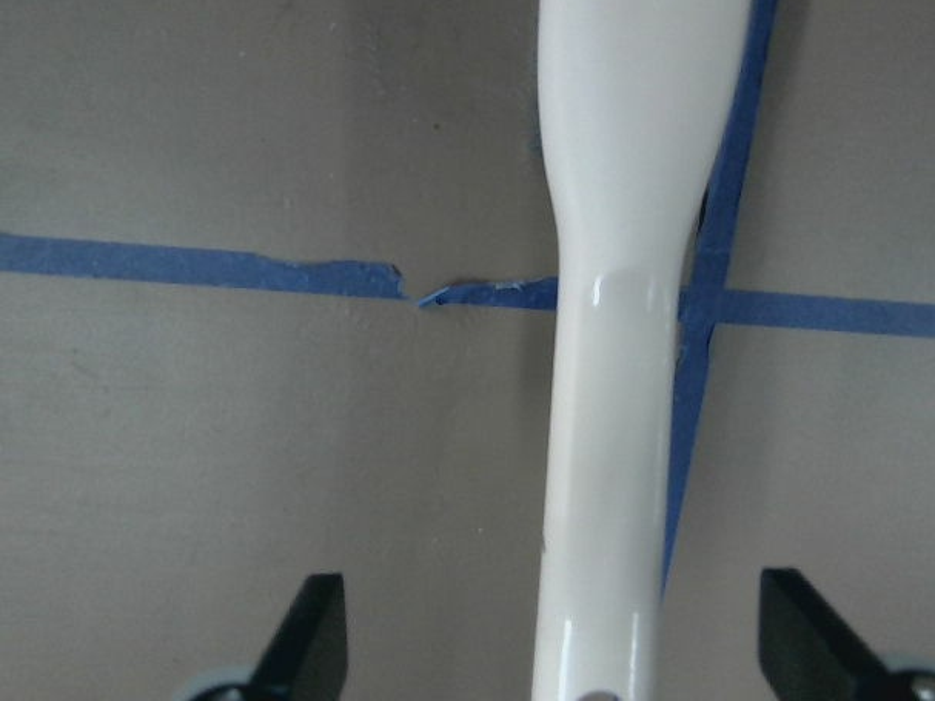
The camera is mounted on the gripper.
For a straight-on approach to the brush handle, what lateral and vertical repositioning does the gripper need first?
right 1.4 centimetres; up 11.3 centimetres

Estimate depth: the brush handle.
12.8 centimetres

